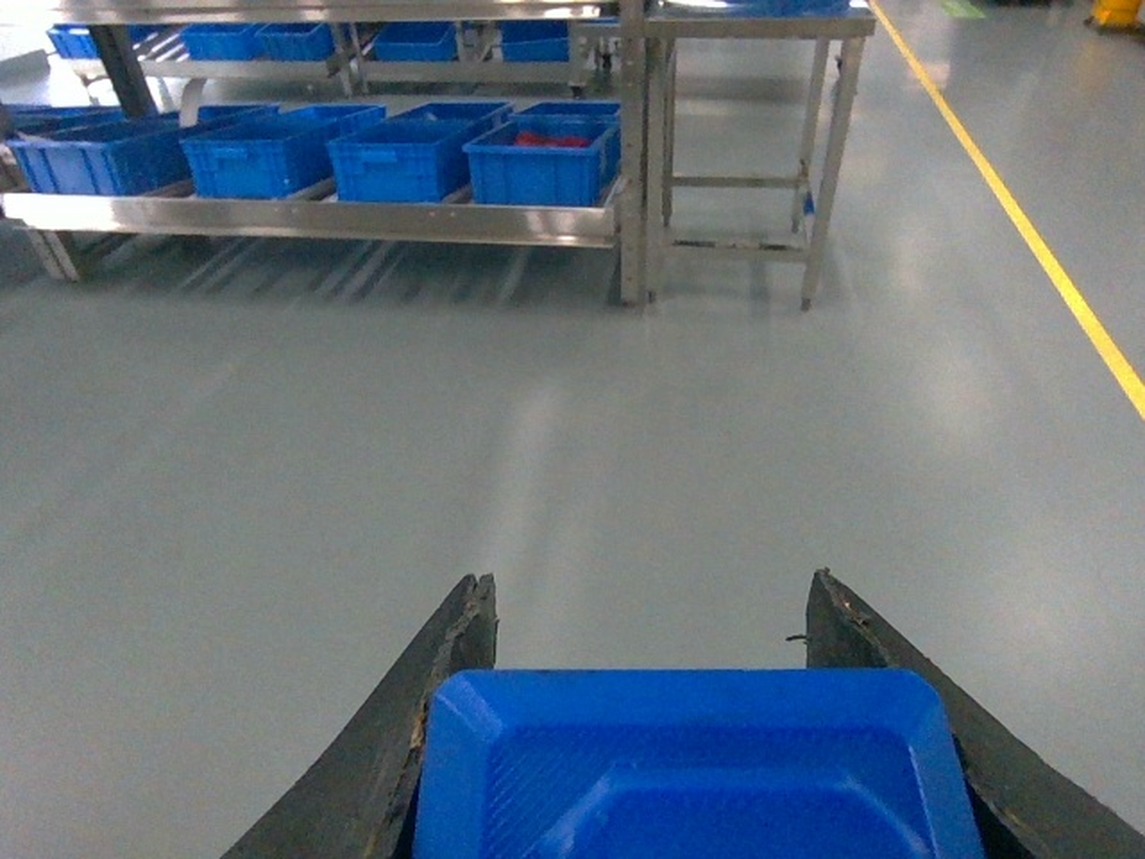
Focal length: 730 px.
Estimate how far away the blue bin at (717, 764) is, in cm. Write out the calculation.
Real span ≈ 4.7 cm
Opposite edges: (424, 764), (958, 764)
Apparent span = 958 - 424 = 534 px
Distance from the camera = focal length × real span / apparent span = 730 × 4.7 / 534 = 6.4 cm
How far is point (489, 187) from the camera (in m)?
1.927
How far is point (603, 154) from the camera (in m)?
1.928
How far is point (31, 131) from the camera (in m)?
2.191
